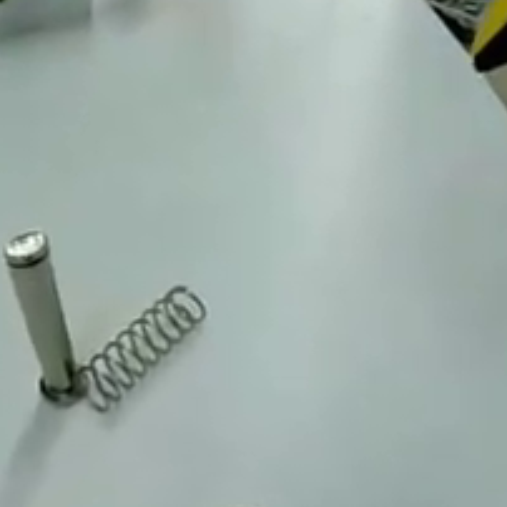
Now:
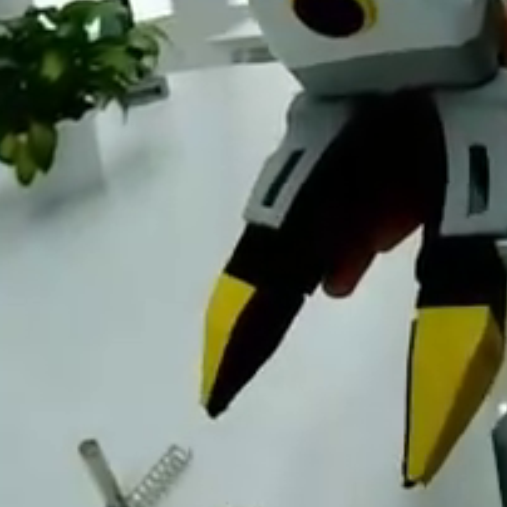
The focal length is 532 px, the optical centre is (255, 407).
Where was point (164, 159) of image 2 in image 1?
[163, 10]
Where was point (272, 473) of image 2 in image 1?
[342, 354]
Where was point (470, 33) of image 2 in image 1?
moved
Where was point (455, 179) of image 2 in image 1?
moved
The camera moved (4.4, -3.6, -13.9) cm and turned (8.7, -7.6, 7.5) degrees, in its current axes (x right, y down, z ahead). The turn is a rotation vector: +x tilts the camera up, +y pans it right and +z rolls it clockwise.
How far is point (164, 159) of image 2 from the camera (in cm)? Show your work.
In image 1: (163, 10)
Lens distortion: too large to triangulate
Estimated depth ≈ 79.5 cm
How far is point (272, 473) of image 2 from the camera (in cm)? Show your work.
In image 1: (342, 354)
Lens distortion: small
With the camera's turn undone = (342, 354) rotated by (-8.7, 7.6, -7.5) degrees = (413, 419)
Parallax in x = 413 − 272 = 141 px
Pixels from centre = 413 − 255 = 158 px
Depth = (focal length × move right − pixels from centre × move ahead) / parallax = (532 × 4.4 − 158 × (-13.9)) / 141 = (2340.8 − (-2196.2)) / 141 = 4537 / 141 = 32.2 cm
